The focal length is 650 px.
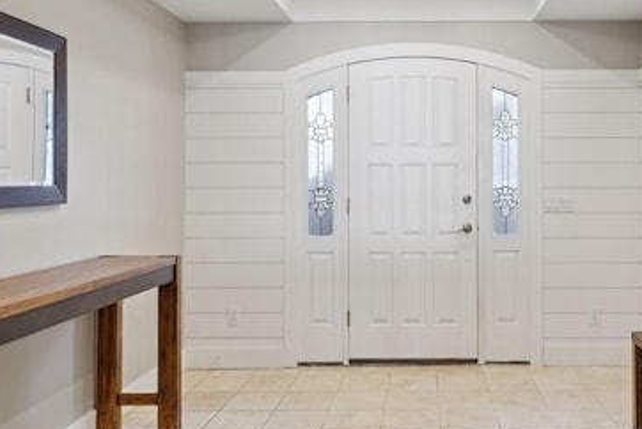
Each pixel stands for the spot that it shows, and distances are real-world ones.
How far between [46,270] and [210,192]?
68.6 inches

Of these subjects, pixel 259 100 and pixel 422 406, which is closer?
pixel 422 406

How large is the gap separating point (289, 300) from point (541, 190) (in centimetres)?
188

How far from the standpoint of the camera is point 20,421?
9.27 feet

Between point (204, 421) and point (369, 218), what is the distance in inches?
65.0

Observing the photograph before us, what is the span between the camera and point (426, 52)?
4320 mm

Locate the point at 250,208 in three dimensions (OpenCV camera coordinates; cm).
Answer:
(-47, -5, 453)

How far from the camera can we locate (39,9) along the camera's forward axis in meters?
2.86

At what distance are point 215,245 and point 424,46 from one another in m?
1.98

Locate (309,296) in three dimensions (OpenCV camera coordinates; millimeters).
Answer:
(-66, 561, 4515)

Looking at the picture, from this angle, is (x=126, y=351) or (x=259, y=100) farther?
(x=259, y=100)

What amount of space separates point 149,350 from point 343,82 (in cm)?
209

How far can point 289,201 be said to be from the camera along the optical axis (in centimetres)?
448

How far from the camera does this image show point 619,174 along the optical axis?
4.17 metres

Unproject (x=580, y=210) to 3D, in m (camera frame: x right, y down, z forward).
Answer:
(1.77, -0.03, 4.22)

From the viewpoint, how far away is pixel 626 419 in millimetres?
3247

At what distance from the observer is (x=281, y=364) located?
14.9 ft

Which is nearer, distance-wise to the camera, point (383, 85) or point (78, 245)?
point (78, 245)

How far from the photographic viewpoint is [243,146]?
14.9ft

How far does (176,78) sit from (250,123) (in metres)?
0.56

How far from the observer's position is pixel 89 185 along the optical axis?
3.31m
